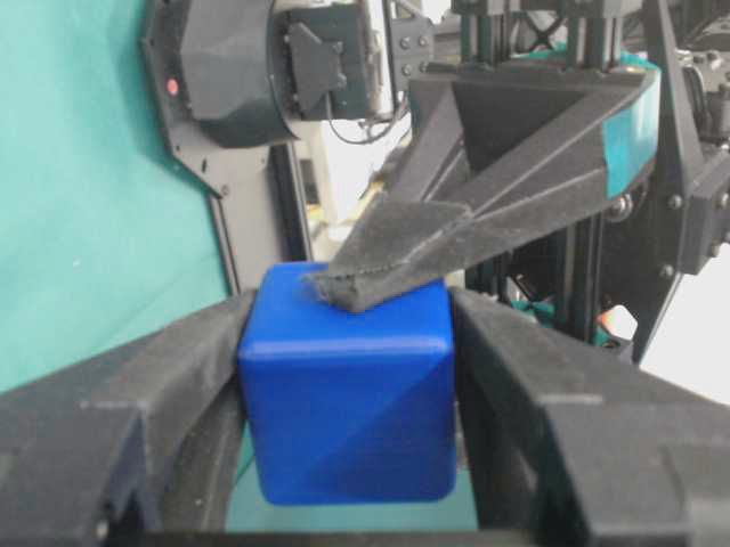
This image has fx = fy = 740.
Check if the blue block at 346,393 is closer to camera than the point at 257,158. Write 1 for yes and 0 for no. -> 1
From the camera, how far is the point at 131,472? Give it in millimeters. -> 85
At what distance from the camera does the point at 441,204 appear? Give it in millimeters. -> 149
Depth estimate for the point at 92,171, please. Give it in millimeters. -> 480
